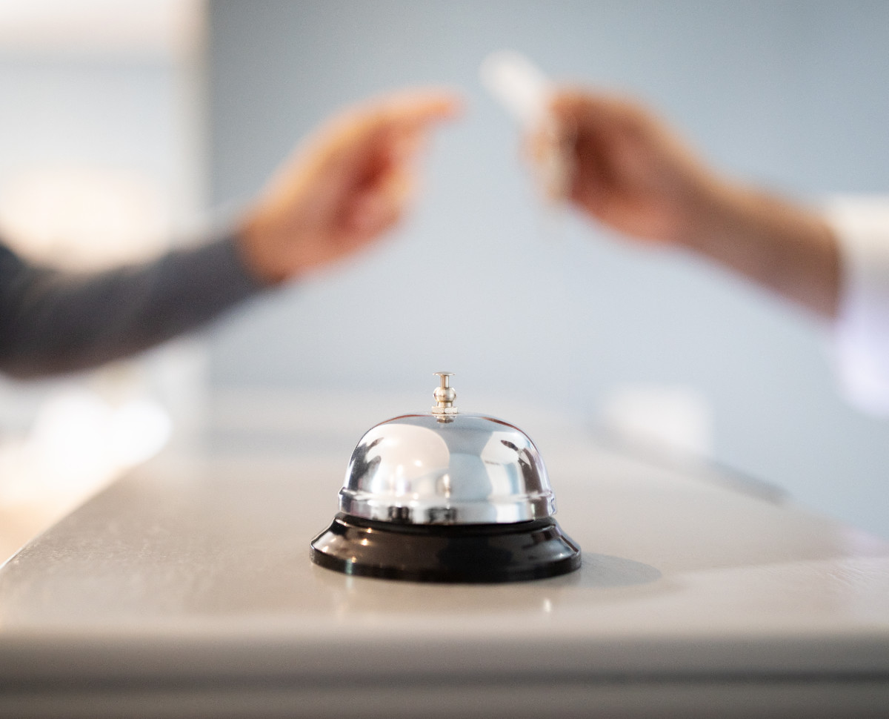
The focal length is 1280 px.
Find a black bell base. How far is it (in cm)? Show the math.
Location: (446, 550)
Endpoints: (310, 550), (579, 553)
Size in the image = √((579 − 310)² + (553 − 550)²) = 269 px
Physical size ≈ 8.4 cm
Distance = focal length × physical size / size in the image = 1280 × 8.4 / 269 = 40.0 cm
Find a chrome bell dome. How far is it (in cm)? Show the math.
Location: (447, 502)
Endpoints: (341, 497), (554, 505)
Size in the image = √((554 − 341)² + (505 − 497)²) = 213 px
Physical size ≈ 6.8 cm
Distance = focal length × physical size / size in the image = 1280 × 6.8 / 213 = 40.9 cm
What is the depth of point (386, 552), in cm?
40.0
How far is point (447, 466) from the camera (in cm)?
40.5
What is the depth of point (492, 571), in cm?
39.7
